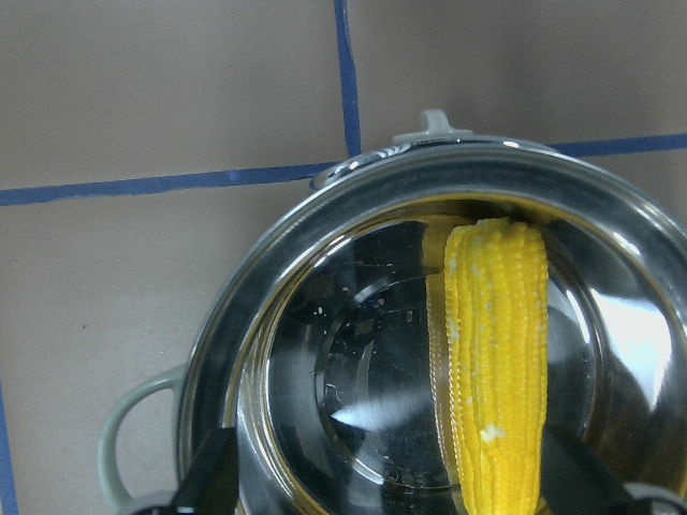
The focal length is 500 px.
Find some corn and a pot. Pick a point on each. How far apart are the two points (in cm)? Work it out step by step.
Corn: at (495, 258), depth: about 25.3 cm
Pot: at (308, 364), depth: about 29.5 cm
Offset across the image: about 11.7 cm
Depth offset = 29.5 - 25.3 = 4.2 cm
Straight-line distance = sqrt(offset across the image^2 + depth offset^2) = sqrt(11.7^2 + 4.2^2) = 12.4 cm
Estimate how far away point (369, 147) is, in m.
0.335
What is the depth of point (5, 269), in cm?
32.9
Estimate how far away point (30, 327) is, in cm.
33.1
